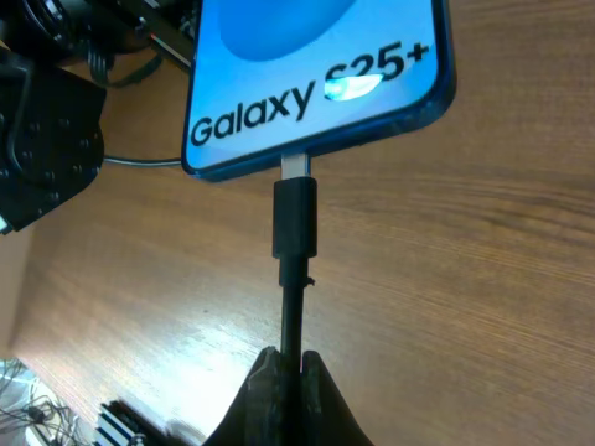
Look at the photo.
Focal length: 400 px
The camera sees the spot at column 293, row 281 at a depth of 9.8 cm.
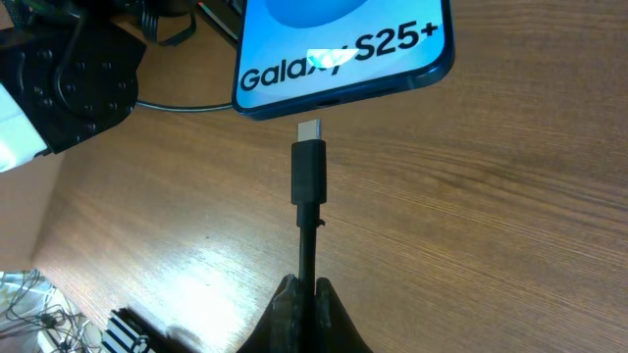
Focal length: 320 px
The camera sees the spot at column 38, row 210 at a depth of 70.5 cm.
